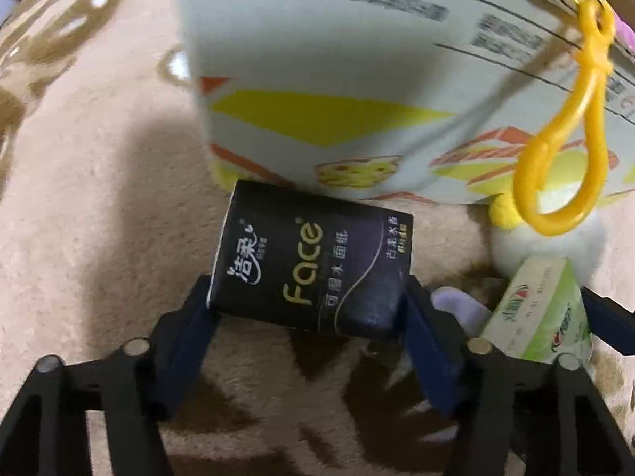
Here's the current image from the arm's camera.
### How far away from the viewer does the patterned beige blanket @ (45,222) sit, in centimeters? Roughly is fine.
approx. 11 centimeters

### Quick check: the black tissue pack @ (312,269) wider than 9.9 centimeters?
no

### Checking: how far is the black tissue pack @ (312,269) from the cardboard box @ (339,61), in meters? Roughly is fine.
approx. 0.06 meters

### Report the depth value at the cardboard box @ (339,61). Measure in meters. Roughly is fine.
approx. 0.06 meters

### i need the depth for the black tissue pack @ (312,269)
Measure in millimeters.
approx. 99 millimeters

